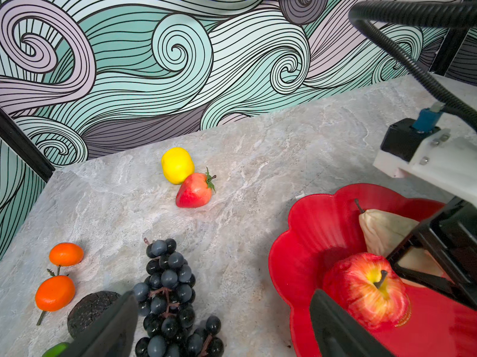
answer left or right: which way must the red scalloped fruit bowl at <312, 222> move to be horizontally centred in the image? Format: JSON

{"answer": "left"}

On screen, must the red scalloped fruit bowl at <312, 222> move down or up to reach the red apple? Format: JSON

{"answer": "down"}

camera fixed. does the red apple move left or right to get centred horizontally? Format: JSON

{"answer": "left"}

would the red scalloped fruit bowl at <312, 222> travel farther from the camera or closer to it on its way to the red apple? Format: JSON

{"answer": "closer"}

